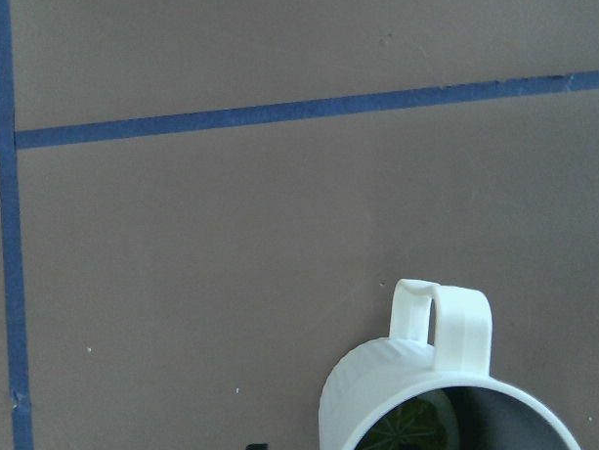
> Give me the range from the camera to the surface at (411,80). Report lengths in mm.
244
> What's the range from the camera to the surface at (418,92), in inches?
9.6
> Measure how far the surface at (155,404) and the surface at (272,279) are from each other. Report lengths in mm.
86
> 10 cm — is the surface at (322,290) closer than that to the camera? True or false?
False.
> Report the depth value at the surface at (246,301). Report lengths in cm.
23.4
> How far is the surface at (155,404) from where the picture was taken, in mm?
230
